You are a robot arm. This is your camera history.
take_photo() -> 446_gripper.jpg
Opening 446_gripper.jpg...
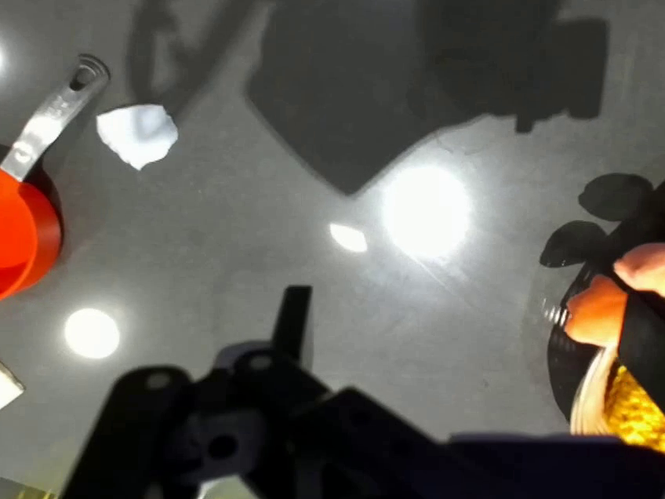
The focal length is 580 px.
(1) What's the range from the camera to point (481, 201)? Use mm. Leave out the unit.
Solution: 316
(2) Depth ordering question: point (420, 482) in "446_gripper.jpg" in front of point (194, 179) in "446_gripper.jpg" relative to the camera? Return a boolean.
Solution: True
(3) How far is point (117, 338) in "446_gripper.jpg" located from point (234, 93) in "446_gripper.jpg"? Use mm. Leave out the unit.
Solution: 174
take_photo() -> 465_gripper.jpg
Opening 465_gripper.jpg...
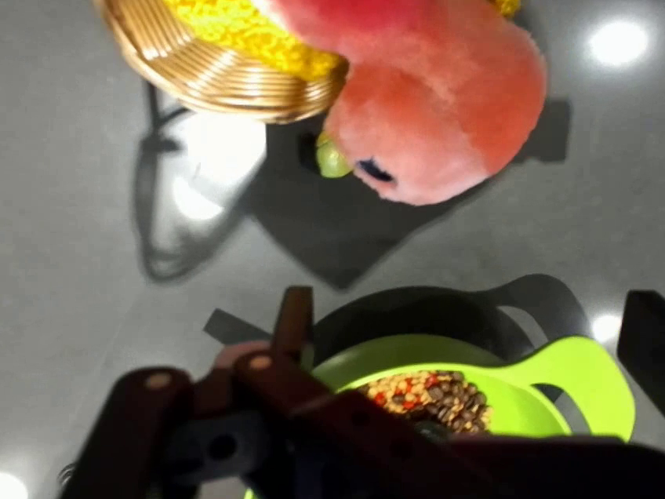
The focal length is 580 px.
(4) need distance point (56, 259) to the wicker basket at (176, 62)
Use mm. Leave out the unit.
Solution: 148
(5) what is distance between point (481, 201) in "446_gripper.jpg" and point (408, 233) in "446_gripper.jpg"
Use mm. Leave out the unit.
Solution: 45
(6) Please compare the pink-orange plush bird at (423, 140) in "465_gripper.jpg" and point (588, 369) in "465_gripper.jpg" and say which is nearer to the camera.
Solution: pink-orange plush bird at (423, 140) in "465_gripper.jpg"
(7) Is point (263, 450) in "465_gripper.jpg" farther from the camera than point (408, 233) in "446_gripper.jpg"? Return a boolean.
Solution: False
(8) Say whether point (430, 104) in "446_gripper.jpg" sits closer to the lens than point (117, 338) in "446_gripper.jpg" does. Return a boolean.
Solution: True
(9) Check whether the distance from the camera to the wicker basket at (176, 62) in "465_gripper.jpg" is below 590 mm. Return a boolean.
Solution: True
